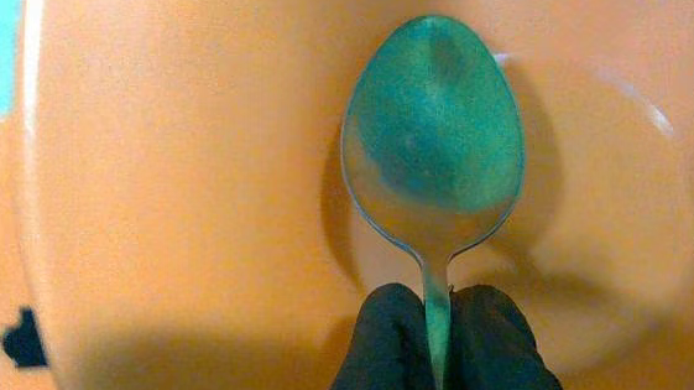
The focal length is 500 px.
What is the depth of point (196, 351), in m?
0.095
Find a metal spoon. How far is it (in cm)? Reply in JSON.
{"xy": [433, 130], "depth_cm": 11.9}
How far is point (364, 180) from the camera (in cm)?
11.8
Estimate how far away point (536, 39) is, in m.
0.133
